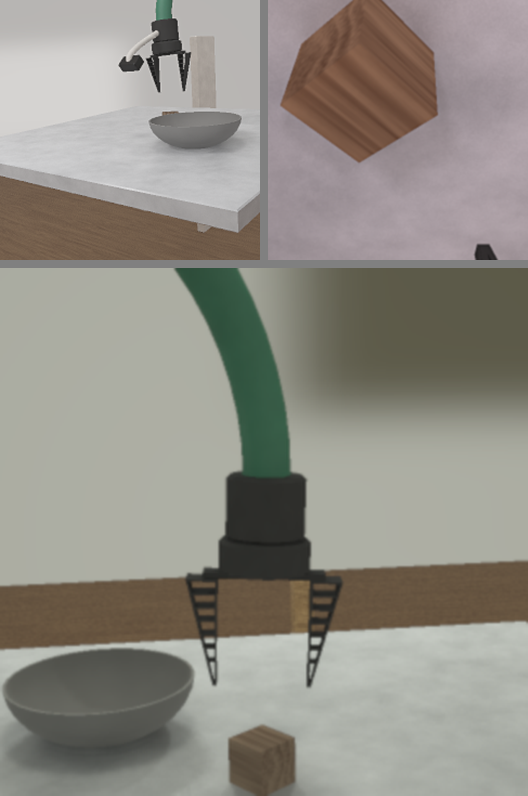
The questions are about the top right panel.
I'd like the distance from the camera to the cube at <363, 79>. Give it in centimeters.
15.2
distance pixel <429, 59> and the cube at <363, 79>
Give it in centimeters.
4.3
Do you think pixel <305, 241> or pixel <515, 68> is closer to the camera?
pixel <515, 68>
From where this photo was taken, how far away is pixel <507, 250> (centimeters)?
30.4
